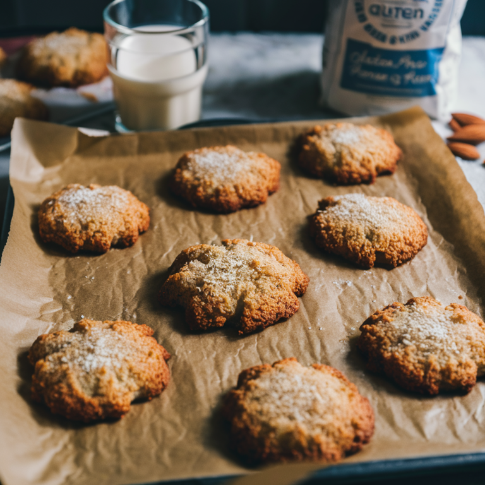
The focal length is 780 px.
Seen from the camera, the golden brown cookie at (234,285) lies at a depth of 427 millimetres.
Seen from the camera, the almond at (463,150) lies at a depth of 537 millimetres.
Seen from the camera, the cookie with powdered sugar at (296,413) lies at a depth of 367 millimetres.
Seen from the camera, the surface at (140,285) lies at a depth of 442 millimetres.
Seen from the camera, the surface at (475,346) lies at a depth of 400 millimetres.
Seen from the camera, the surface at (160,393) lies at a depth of 391 millimetres.
